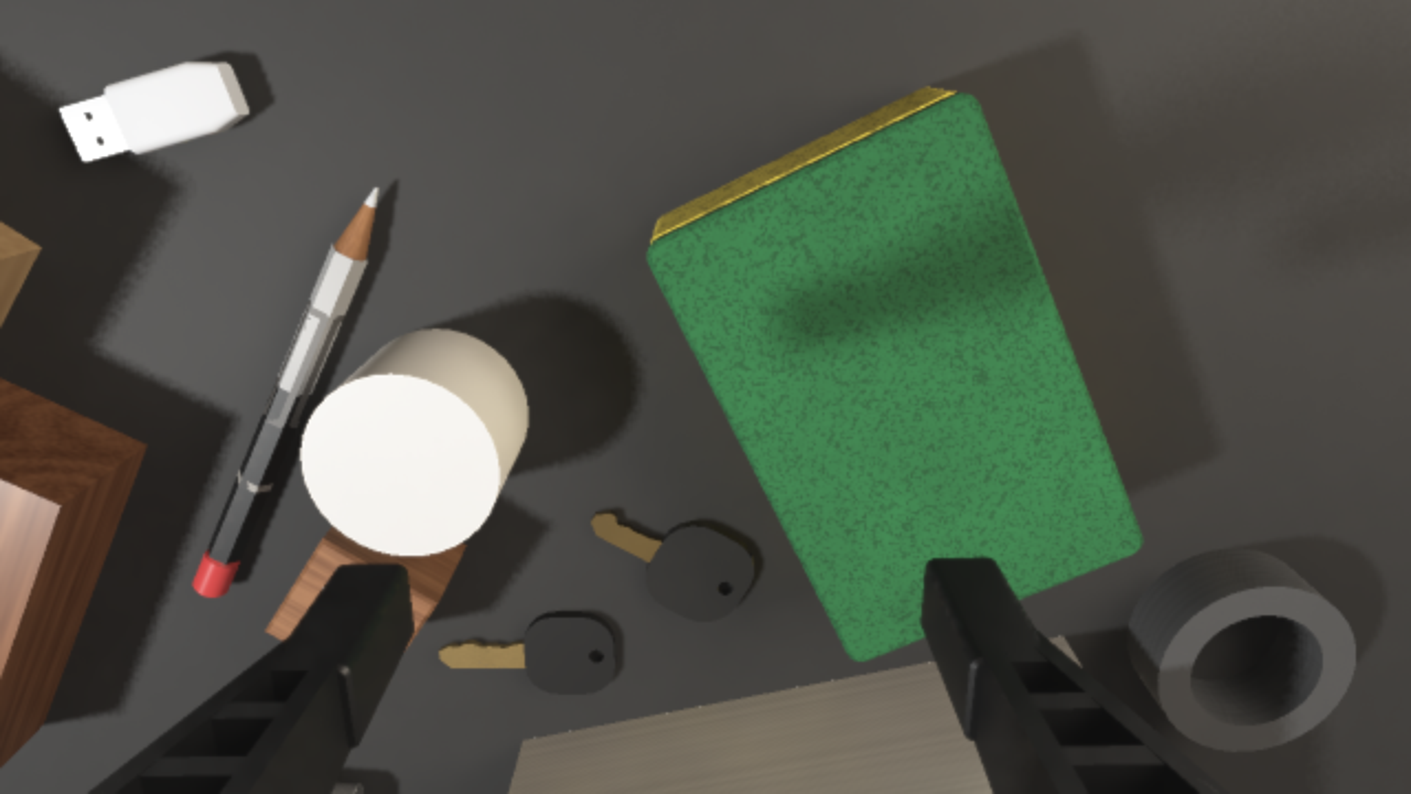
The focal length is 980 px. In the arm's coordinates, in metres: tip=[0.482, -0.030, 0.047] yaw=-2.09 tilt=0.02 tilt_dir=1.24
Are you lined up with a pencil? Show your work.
Pencil: pixel (287, 402)
Spot straight below the gripper: (686, 359)
Error right in the image: about -0.094 m
Error up in the image: about -0.007 m
Image right, in the arm's axes = (cos(yaw), sin(yaw)) = (cos(-2.09), sin(-2.09)) = (-0.496, -0.868)
Image up, in the arm's axes = (-sin(yaw), cos(yaw)) = (0.868, -0.496)
Move = error right * image right + error up * image up = -0.094 * (-0.496, -0.868) + (-0.007) * (0.868, -0.496) = (0.041, 0.085) m
Target = tip + move = (0.482, -0.030) + (0.041, 0.085) = (0.523, 0.055) m
Distance to move = sqrt(0.041^2 + 0.085^2) = 0.094 m
Lined up (within 0.02 m)? 0.094 >= 0.02, so no
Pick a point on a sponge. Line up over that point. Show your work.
Sponge: pixel (896, 365)
Spot straight below the gripper: (686, 359)
Error right in the image: about 0.043 m
Error up in the image: about 0.010 m
Image right, in the arm's axes = (cos(yaw), sin(yaw)) = (cos(-2.09), sin(-2.09)) = (-0.496, -0.868)
Image up, in the arm's axes = (-sin(yaw), cos(yaw)) = (0.868, -0.496)
Move = error right * image right + error up * image up = 0.043 * (-0.496, -0.868) + 0.010 * (0.868, -0.496) = (-0.013, -0.042) m
Target = tip + move = (0.482, -0.030) + (-0.013, -0.042) = (0.469, -0.072) m
Distance to move = sqrt((-0.013)^2 + (-0.042)^2) = 0.044 m
Already lined up (within 0.02 m)? 0.044 >= 0.02, so no
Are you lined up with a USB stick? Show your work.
USB stick: pixel (157, 111)
Spot straight below the gripper: (686, 359)
Error right in the image: about -0.112 m
Error up in the image: about 0.058 m
Image right, in the arm's axes = (cos(yaw), sin(yaw)) = (cos(-2.09), sin(-2.09)) = (-0.496, -0.868)
Image up, in the arm's axes = (-sin(yaw), cos(yaw)) = (0.868, -0.496)
Move = error right * image right + error up * image up = -0.112 * (-0.496, -0.868) + 0.058 * (0.868, -0.496) = (0.106, 0.068) m
Target = tip + move = (0.482, -0.030) + (0.106, 0.068) = (0.588, 0.038) m
Distance to move = sqrt(0.106^2 + 0.068^2) = 0.126 m
Lined up (within 0.02 m)? 0.126 >= 0.02, so no
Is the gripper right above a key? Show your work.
Key: pixel (686, 565)
Spot straight below the gripper: (686, 359)
Error right in the image: about 0.000 m
Error up in the image: about -0.054 m
Image right, in the arm's axes = (cos(yaw), sin(yaw)) = (cos(-2.09), sin(-2.09)) = (-0.496, -0.868)
Image up, in the arm's axes = (-sin(yaw), cos(yaw)) = (0.868, -0.496)
Move = error right * image right + error up * image up = 0.000 * (-0.496, -0.868) + (-0.054) * (0.868, -0.496) = (-0.047, 0.027) m
Target = tip + move = (0.482, -0.030) + (-0.047, 0.027) = (0.435, -0.003) m
Distance to move = sqrt((-0.047)^2 + 0.027^2) = 0.054 m
Lined up (within 0.02 m)? 0.054 >= 0.02, so no
